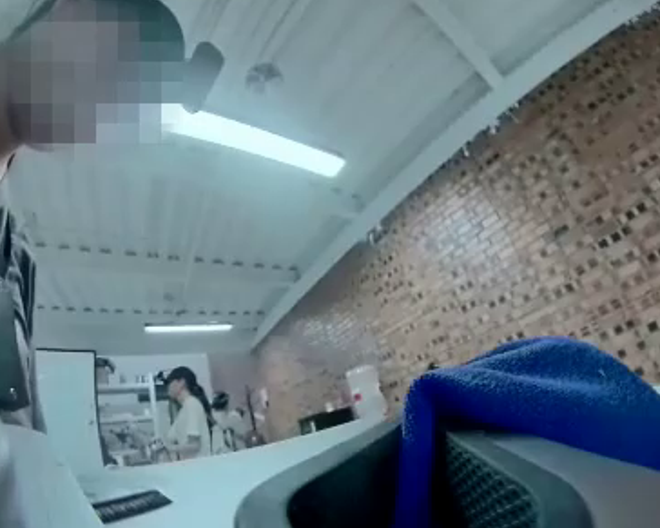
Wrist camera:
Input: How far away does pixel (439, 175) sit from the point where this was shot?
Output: Roughly 2.47 m from the viewpoint.
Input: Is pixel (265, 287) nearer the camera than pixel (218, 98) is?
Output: no
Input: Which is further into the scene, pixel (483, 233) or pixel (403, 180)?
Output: The farther one is pixel (403, 180).
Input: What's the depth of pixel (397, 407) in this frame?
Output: The depth is 2.59 m.
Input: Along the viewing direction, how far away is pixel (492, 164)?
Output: I'd estimate 1.97 m.
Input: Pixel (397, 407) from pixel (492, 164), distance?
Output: 2.57 m
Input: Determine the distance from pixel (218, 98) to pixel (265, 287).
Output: About 3.65 m.
